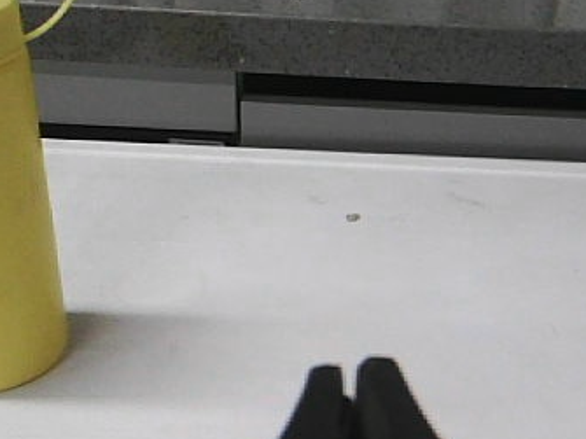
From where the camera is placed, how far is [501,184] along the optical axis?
0.556 metres

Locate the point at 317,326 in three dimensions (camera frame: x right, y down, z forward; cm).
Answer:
(1.2, 5.3, 42.6)

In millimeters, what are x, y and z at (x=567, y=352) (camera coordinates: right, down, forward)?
(131, 64, 408)

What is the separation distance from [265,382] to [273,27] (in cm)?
25.2

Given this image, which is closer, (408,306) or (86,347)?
(86,347)

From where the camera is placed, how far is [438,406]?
14.82 inches

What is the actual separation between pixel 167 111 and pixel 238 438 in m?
0.300

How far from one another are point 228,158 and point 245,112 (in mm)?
36

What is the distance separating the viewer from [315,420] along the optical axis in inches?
3.77

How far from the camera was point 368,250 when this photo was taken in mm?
485

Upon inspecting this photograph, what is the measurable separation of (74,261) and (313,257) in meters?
0.129

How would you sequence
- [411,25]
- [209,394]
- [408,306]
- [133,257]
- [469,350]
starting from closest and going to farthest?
[209,394], [469,350], [408,306], [133,257], [411,25]

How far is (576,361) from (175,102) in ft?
1.069

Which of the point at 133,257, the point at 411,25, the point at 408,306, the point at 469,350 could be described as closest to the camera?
the point at 469,350

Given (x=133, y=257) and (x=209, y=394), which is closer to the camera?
(x=209, y=394)

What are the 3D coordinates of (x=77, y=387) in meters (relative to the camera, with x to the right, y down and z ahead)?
(-0.093, 0.073, 0.386)

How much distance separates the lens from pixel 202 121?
0.605m

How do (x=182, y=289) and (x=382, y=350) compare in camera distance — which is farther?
(x=182, y=289)

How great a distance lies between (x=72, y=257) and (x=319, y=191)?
0.156 m

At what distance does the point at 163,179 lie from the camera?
558 mm

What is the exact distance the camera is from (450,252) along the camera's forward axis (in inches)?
19.09

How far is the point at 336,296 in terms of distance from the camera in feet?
1.471

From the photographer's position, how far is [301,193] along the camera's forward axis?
54.3 centimetres
